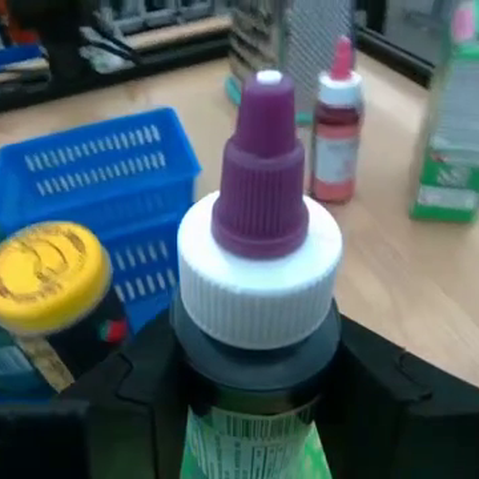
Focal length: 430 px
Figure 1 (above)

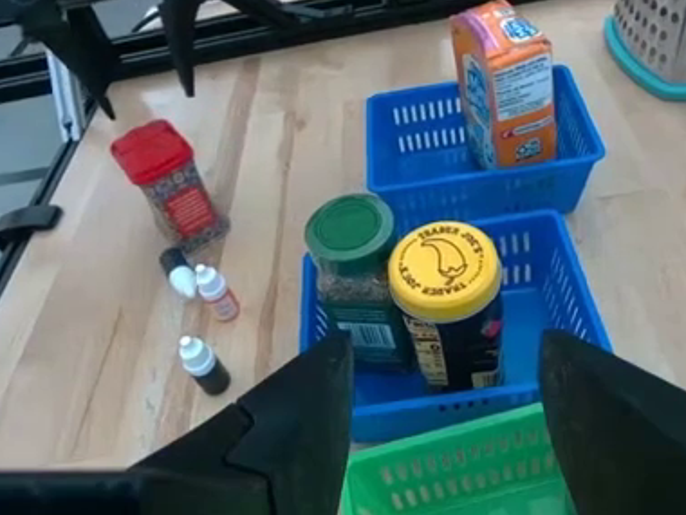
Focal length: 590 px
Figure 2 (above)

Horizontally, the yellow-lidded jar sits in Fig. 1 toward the left.
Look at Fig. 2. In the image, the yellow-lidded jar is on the right.
